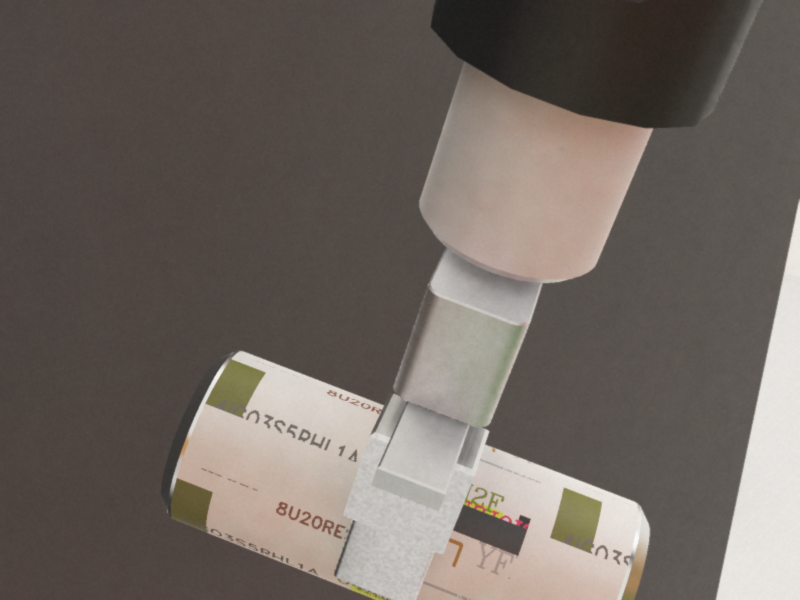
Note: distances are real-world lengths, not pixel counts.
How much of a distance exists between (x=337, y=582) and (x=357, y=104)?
21.5cm

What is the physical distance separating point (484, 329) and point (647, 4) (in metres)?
0.08

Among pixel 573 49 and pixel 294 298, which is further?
pixel 294 298

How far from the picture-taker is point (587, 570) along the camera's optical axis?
0.33 meters

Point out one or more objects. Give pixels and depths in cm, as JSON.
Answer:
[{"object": "can", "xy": [300, 466], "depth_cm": 33.8}]

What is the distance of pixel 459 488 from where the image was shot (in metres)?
0.29

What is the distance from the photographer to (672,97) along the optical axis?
261 millimetres

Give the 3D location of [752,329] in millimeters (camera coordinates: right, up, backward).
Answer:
(282, -24, -988)

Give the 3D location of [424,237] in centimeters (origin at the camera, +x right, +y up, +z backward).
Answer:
(1.1, 2.9, -56.5)

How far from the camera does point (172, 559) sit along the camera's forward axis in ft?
1.61

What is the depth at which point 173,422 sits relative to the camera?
1.528 ft

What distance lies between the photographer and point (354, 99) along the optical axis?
19.45 inches

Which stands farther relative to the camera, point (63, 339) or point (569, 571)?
point (63, 339)

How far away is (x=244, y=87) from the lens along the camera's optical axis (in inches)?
17.39

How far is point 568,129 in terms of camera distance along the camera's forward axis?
0.27 meters

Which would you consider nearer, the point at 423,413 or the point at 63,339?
the point at 423,413

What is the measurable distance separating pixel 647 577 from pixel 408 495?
0.74 m

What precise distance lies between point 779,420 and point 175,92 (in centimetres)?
240.7
